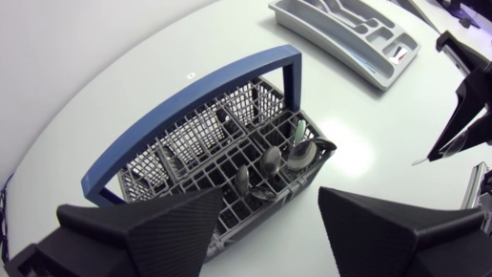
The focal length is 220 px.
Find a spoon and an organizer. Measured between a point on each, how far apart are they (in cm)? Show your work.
Spoon: at (272, 157), depth: about 19.9 cm
Organizer: at (324, 14), depth: about 47.5 cm
Difference in the image plane: about 35.5 cm
Depth difference = 47.5 - 19.9 = 27.6 cm
Total distance = sqrt(difference in the image plane^2 + depth difference^2) = sqrt(35.5^2 + 27.6^2) = 45.0 cm
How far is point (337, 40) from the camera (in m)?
0.49
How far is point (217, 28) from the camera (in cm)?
52.6
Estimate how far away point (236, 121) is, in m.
0.24
